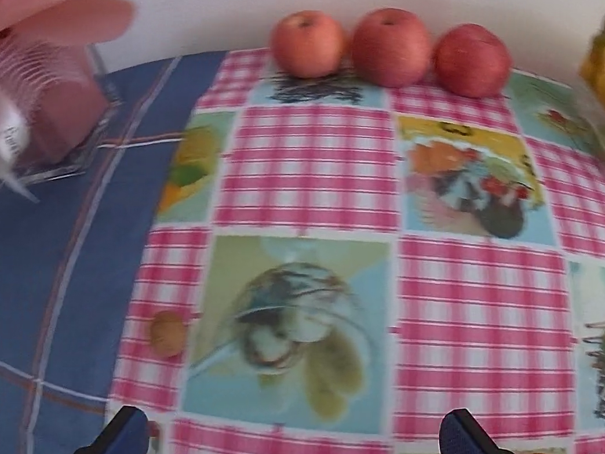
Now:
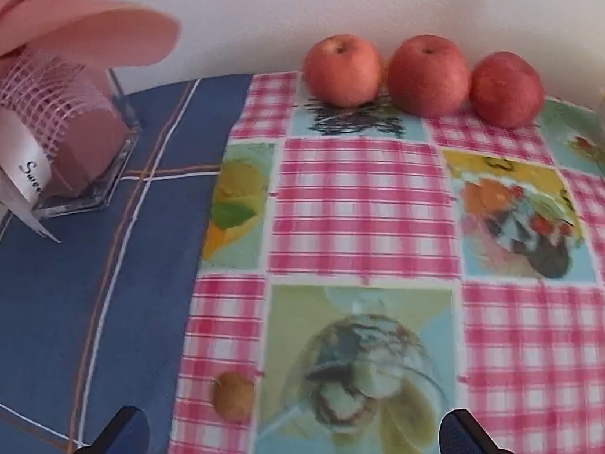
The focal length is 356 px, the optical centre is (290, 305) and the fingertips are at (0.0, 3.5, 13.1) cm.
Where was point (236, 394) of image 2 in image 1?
[173, 334]
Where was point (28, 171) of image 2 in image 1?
[8, 136]
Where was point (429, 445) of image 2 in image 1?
[354, 393]
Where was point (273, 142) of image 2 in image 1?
[234, 110]
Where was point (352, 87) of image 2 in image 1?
[312, 59]
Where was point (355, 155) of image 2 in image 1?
[308, 120]
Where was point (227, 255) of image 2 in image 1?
[178, 210]
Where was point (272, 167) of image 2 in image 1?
[229, 132]
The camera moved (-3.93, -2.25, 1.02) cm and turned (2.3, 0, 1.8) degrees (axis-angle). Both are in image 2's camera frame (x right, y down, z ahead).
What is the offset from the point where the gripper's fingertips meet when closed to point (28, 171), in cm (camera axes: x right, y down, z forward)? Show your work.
Match in image 1: (8, 136)
Lens distortion: too large to triangulate
Depth by eye ≈ 15.7 cm
Right of the camera ≈ -15.6 cm
Down from the camera ≈ -7.9 cm
From the fingertips = (right, down, depth) - fingertips = (-15.6, -7.9, 15.7) - (0.0, 3.5, 13.1) = (-15.6, -11.4, 2.6) cm
Between the fingers? no
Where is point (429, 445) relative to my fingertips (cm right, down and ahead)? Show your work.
Match in image 1: (354, 393)
Lens distortion: too large to triangulate
Depth by eye ≈ 17.3 cm
Right of the camera ≈ 7.5 cm
Down from the camera ≈ 7.6 cm
From the fingertips = (right, down, depth) - fingertips = (7.5, 7.6, 17.3) - (0.0, 3.5, 13.1) = (7.5, 4.1, 4.2) cm
Between the fingers? no
